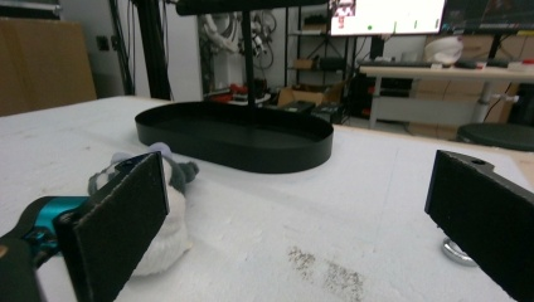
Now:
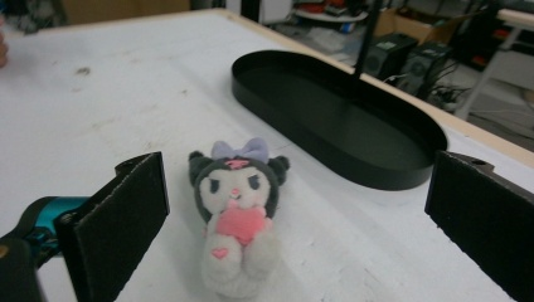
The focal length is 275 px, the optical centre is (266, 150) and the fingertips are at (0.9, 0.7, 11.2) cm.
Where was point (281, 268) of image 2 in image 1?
[200, 246]
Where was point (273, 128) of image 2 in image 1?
[182, 155]
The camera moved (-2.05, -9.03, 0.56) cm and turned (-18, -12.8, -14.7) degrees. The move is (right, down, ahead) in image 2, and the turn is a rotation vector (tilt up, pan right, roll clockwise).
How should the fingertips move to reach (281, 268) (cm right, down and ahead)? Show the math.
Match in image 1: (200, 246)
Lens distortion: small
Without the rotation = (200, 246) rotated by (18, 12.8, 14.7) degrees = (254, 145)
Shift in y = 145 − 268 = -123 px
Pixels from centre = 145 − 150 = -5 px
Depth = (focal length × move down − pixels from centre × move ahead) / shift = (275 × (-9.03) − (-5) × 0.56) / (-123) = (-2483.25 − (-2.8)) / (-123) = -2480.45 / (-123) = 20.2 cm
Right of the camera = (x − centre x) × depth / focal length = (281 − 266) × 20.2 / 275 = 1.1 cm
Down from the camera = (y − centre y) × depth / focal length = (268 − 150) × 20.2 / 275 = 8.7 cm
From the fingertips = (right, down, depth) − fingertips = (1.1, 8.7, 20.2) − (0.9, 0.7, 11.2) = (0.2, 8.0, 9.0) cm
Would closing now pinch that exact spot? no
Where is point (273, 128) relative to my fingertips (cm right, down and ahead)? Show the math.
Match in image 1: (182, 155)
Lens distortion: small
Without the rotation = (182, 155) rotated by (18, 12.8, 14.7) degrees = (256, 54)
Shift in y = 54 − 128 = -74 px
Pixels from centre = 54 − 150 = -96 px
Depth = (focal length × move down − pixels from centre × move ahead) / shift = (275 × (-9.03) − (-96) × 0.56) / (-74) = (-2483.25 − (-53.76)) / (-74) = -2429.49 / (-74) = 32.8 cm
Right of the camera = (x − centre x) × depth / focal length = (273 − 266) × 32.8 / 275 = 0.8 cm
Down from the camera = (y − centre y) × depth / focal length = (128 − 150) × 32.8 / 275 = -2.6 cm
From the fingertips = (right, down, depth) − fingertips = (0.8, -2.6, 32.8) − (0.9, 0.7, 11.2) = (-0.1, -3.3, 21.6) cm
Would closing now pinch that exact spot? no
